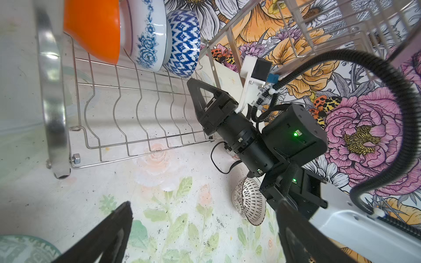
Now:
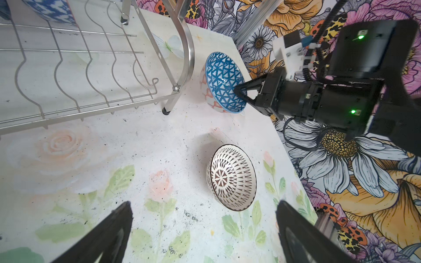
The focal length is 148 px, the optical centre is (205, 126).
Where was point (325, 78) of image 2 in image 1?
moved
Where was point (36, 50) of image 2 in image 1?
[146, 82]
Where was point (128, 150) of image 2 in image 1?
[189, 165]
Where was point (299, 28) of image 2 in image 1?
[307, 95]
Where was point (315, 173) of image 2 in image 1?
hidden
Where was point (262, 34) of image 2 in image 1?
hidden
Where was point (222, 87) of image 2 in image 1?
hidden
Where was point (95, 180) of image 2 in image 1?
[172, 183]
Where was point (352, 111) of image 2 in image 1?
moved
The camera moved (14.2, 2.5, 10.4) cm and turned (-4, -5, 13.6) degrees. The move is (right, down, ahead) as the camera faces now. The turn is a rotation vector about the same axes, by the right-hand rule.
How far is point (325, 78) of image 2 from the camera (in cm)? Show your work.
In image 1: it moved, so can't triangulate
Depth by eye ≈ 22.4 cm
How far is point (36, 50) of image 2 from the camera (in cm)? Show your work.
In image 1: (146, 82)
Lens distortion: small, but non-square pixels can throw off triangulation
Depth by eye ≈ 23.1 cm
